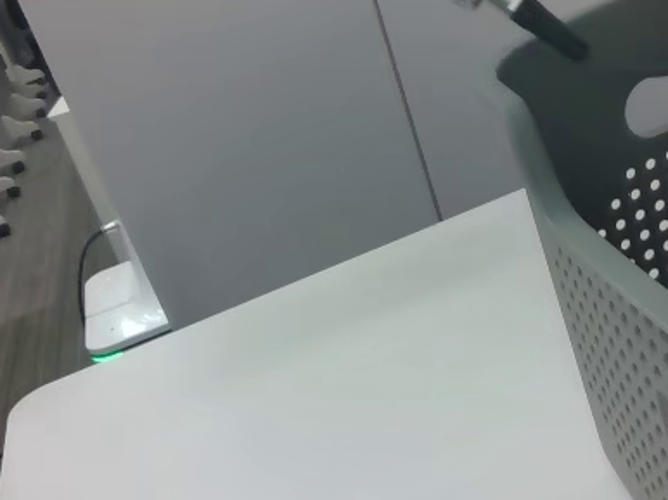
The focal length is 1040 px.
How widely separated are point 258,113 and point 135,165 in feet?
0.333

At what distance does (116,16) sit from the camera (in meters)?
0.750

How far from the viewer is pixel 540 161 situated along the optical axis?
0.359 meters

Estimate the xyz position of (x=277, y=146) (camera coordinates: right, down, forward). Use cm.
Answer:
(-4.3, -8.0, 81.0)

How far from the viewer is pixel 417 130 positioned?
0.836 m

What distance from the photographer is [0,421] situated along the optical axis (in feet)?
7.290

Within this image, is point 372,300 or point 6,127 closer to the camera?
point 372,300

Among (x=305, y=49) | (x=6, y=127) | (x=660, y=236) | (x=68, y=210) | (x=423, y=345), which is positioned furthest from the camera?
(x=6, y=127)

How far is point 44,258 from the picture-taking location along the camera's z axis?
3.006m

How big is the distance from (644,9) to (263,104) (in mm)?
405

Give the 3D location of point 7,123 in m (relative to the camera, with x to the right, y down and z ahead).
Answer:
(-1.326, -0.511, 4.324)

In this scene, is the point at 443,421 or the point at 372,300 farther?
the point at 372,300

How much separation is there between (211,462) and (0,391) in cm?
190.2

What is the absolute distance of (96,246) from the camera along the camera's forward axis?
2984mm

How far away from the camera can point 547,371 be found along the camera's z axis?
1.780ft

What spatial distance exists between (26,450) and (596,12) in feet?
1.434

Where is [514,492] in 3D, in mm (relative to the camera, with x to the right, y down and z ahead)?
(82, 110, 470)

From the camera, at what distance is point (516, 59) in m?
0.411

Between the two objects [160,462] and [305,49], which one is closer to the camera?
[160,462]

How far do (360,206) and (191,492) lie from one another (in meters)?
0.349

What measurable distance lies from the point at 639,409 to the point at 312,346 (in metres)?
0.312

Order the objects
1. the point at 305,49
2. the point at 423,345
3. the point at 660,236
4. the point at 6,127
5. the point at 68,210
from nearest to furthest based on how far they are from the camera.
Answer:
the point at 660,236
the point at 423,345
the point at 305,49
the point at 68,210
the point at 6,127

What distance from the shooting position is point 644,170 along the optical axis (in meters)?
0.452
